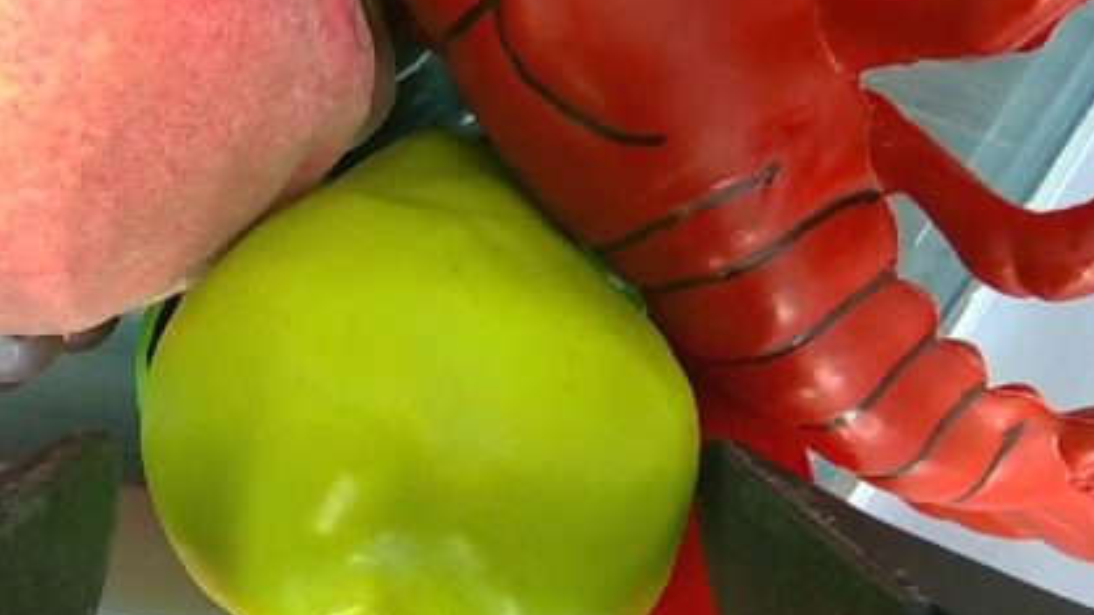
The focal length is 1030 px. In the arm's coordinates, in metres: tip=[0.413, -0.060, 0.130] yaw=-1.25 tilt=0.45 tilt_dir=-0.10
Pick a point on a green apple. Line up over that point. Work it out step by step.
Green apple: pixel (420, 427)
Going straight down, the gripper lands at: (400, 457)
Offset right in the picture ≈ -0.003 m
Offset up in the picture ≈ 0.022 m
Picture right, in the arm's axes = (cos(yaw), sin(yaw)) = (cos(-1.25), sin(-1.25)) = (0.315, -0.949)
Picture up, in the arm's axes = (-sin(yaw), cos(yaw)) = (0.949, 0.315)
Move = offset right × picture right + offset up × picture up = -0.003 × (0.315, -0.949) + 0.022 × (0.949, 0.315) = (0.020, 0.010) m
Goal = tip + move = (0.413, -0.060) + (0.020, 0.010) = (0.433, -0.050) m
Distance to move = √(0.020² + 0.010²) = 0.022 m
Already lined up (within 0.02 m)? 0.022 ≥ 0.02, so no
